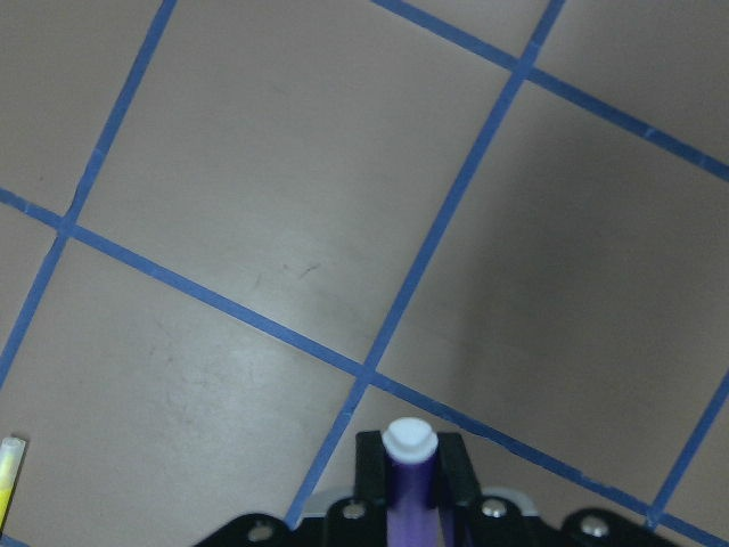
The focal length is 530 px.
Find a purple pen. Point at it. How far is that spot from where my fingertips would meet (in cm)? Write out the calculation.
Where the fingertips would meet: pixel (408, 465), depth ≈ 16.0 cm
Purple pen: pixel (408, 439), depth ≈ 14.7 cm
Ahead = object depth - fingertip depth = 14.7 - 16.0 = -1.3 cm
Right of the fingertips ≈ -0.1 cm
Down from the fingertips ≈ -1.2 cm
Straight-line distance = sqrt(ahead^2 + right^2 + down^2) = sqrt((-1.3)^2 + (-0.1)^2 + (-1.2)^2) = 1.8 cm
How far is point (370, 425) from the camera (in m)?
0.388
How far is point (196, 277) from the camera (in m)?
0.384
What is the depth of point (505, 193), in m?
0.374
